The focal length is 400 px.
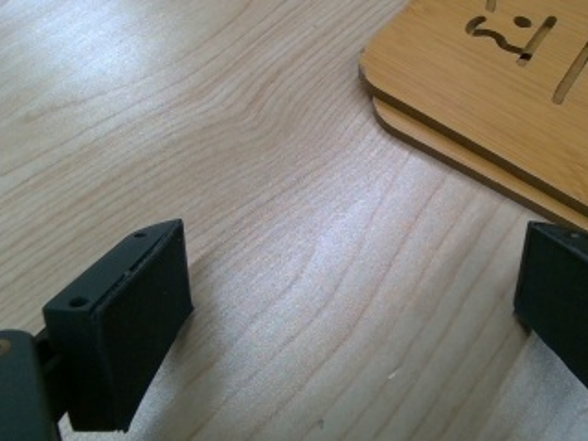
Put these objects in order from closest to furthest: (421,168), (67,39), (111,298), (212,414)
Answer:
(111,298)
(212,414)
(421,168)
(67,39)

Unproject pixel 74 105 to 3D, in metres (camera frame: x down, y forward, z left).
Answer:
(-0.037, 0.133, 0.071)

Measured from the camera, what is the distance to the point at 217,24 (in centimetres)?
14.5

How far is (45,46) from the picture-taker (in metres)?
0.14

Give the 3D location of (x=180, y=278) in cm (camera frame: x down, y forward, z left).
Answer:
(1.2, 8.7, 2.4)

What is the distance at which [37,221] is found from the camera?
0.378 ft

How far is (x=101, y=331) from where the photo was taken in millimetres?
62

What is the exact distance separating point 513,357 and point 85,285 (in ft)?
0.30

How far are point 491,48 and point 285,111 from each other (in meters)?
0.07

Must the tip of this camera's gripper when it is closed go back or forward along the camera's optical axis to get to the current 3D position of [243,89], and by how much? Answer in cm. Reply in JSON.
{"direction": "forward", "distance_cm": 1.9}

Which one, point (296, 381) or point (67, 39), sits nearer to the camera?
point (296, 381)

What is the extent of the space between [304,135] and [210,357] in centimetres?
6.8

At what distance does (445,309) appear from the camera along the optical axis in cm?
9.7

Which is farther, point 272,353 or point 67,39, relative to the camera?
point 67,39

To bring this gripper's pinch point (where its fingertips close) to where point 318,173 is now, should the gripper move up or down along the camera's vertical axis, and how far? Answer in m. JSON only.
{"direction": "up", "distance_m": 0.021}

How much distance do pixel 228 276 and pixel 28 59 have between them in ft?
0.36

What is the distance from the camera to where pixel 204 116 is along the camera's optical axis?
0.418ft

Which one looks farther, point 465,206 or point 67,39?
point 67,39

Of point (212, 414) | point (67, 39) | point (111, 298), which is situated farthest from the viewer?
point (67, 39)

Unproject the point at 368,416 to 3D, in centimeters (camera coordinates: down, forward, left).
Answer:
(4.4, 8.8, -1.7)

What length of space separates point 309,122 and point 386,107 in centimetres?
2.4

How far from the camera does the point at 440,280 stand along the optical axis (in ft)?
0.33

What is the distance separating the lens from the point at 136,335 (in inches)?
2.81

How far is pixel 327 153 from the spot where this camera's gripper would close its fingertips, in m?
0.03

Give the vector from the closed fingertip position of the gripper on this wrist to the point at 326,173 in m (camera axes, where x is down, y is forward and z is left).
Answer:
(-0.021, 0.003, 0.007)

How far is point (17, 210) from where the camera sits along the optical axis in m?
0.12

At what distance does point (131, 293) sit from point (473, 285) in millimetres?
79
